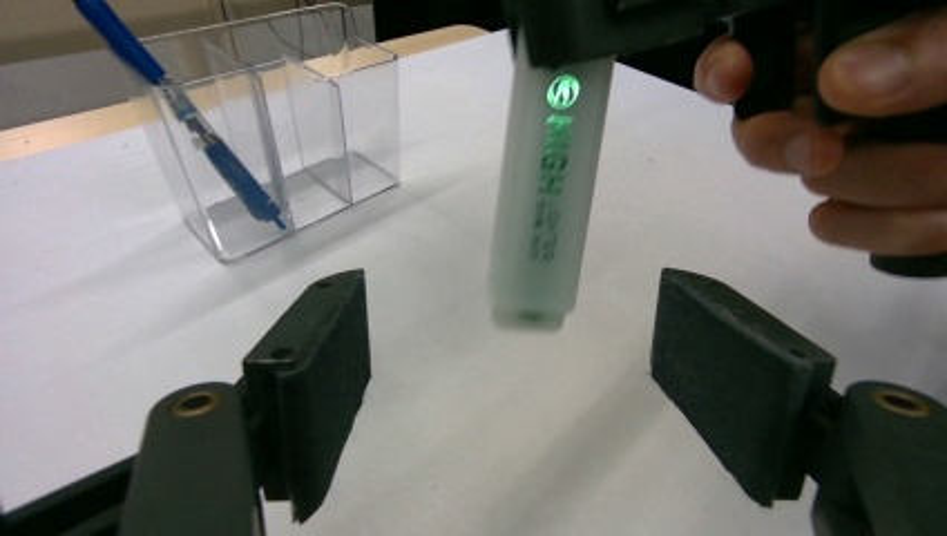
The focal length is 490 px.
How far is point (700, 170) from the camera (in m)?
0.373
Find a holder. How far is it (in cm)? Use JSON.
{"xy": [287, 83], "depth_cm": 23.4}
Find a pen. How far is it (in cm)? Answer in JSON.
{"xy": [235, 177], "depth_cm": 24.2}
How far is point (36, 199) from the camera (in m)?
0.298
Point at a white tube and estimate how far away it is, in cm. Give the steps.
Pixel: (561, 97)
Edge pixels: (531, 324), (564, 64)
Apparent span = sqrt((564 - 531)^2 + (324 - 64)^2) = 262 px
Physical span: about 6.5 cm
Distance = focal length * physical span / apparent span = 490 * 6.5 / 262 = 12.2 cm
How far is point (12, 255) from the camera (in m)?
0.262
